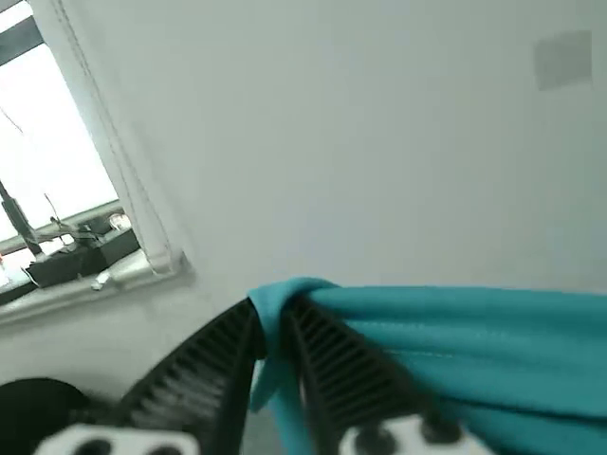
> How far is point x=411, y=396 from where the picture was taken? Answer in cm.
About 8.5cm
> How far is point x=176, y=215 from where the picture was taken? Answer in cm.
About 60.9cm
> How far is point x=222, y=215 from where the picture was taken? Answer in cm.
About 60.3cm
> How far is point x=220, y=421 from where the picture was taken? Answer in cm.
About 8.2cm
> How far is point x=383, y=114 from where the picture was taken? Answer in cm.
About 53.3cm
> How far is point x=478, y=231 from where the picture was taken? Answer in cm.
About 56.6cm
